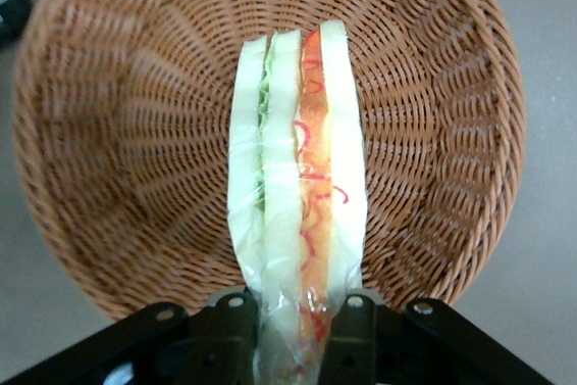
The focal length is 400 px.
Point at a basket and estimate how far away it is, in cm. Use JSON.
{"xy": [153, 99], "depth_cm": 26.4}
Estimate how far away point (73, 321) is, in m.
0.297
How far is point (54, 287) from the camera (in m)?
0.294
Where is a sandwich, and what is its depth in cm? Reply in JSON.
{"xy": [298, 191], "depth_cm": 14.3}
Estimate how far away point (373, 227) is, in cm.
27.2
